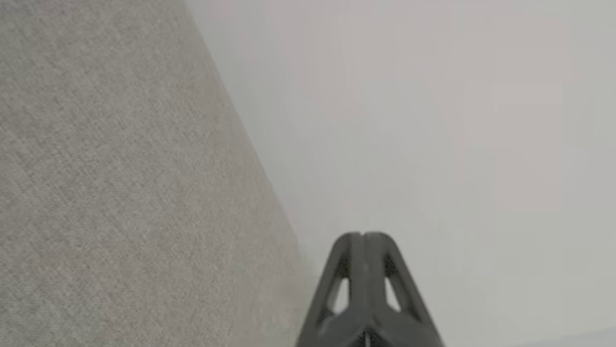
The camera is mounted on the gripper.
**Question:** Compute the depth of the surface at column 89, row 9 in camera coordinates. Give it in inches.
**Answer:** 10.8 inches

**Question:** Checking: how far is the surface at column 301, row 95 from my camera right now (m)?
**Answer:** 0.554 metres

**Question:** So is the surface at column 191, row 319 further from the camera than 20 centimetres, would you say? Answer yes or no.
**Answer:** Yes

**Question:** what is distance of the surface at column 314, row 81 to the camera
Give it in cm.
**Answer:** 54.4 centimetres

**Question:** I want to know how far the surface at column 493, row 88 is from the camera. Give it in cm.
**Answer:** 51.2 centimetres

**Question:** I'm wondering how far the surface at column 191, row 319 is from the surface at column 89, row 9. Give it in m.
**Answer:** 0.170 metres

